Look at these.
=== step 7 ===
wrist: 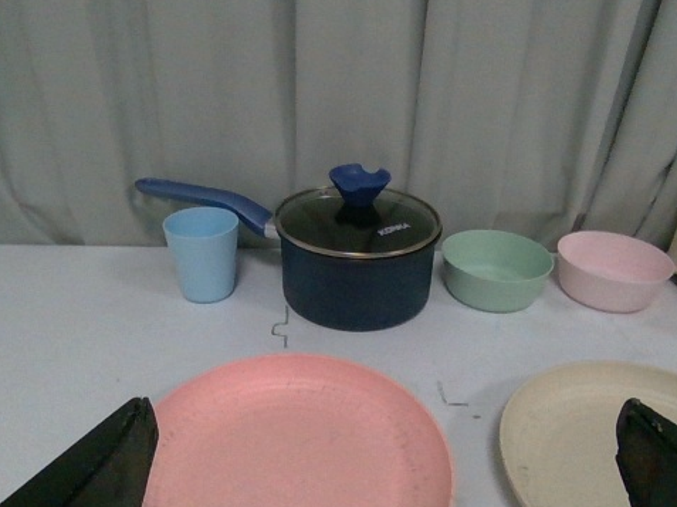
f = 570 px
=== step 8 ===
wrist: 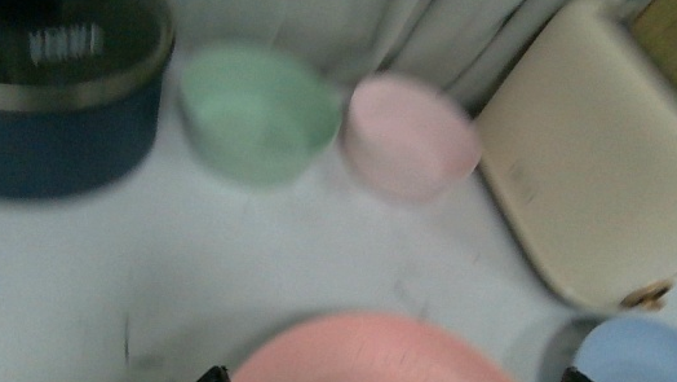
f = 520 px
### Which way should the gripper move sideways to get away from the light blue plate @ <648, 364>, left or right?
Left.

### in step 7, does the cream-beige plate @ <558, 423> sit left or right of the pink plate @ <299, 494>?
Right.

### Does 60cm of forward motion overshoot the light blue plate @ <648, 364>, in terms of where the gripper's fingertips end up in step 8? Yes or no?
Yes.

